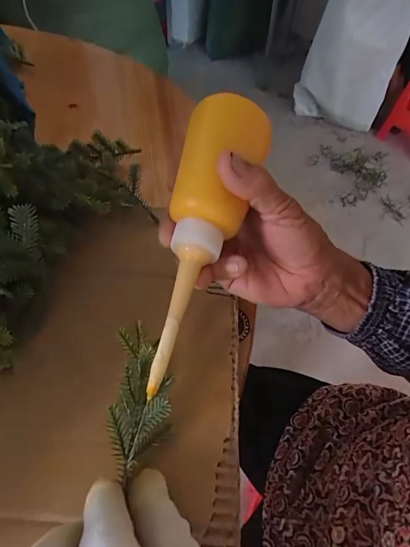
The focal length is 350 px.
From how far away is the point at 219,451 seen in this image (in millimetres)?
201

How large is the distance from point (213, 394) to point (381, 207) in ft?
4.659

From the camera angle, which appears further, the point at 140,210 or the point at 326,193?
the point at 326,193

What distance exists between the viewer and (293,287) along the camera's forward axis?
0.241m

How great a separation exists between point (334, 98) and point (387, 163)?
34.8cm

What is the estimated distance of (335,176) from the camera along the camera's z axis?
149.4 cm

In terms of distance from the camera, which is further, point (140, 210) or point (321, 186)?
point (321, 186)

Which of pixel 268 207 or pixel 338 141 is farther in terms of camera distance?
pixel 338 141

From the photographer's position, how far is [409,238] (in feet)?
4.409

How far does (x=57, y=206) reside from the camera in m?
0.264

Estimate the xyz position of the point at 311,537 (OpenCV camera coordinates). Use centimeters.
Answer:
(9.8, 24.3, 32.3)

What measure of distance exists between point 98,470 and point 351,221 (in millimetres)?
1386

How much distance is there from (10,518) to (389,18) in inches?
64.18

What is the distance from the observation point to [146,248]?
0.301 m

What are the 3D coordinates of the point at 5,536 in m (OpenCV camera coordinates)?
(-0.098, 0.129, 0.171)

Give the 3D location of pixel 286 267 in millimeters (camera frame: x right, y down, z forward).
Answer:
(54, -4, 233)

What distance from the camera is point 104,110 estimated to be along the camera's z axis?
38.41 inches

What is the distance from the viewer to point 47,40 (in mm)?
629

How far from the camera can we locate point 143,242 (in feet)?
0.994

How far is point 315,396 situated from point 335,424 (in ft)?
0.149

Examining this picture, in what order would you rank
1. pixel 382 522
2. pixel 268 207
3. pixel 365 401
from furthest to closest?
pixel 365 401
pixel 382 522
pixel 268 207

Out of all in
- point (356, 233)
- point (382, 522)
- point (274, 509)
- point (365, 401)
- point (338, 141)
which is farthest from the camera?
point (338, 141)

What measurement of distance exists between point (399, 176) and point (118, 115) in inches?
44.91
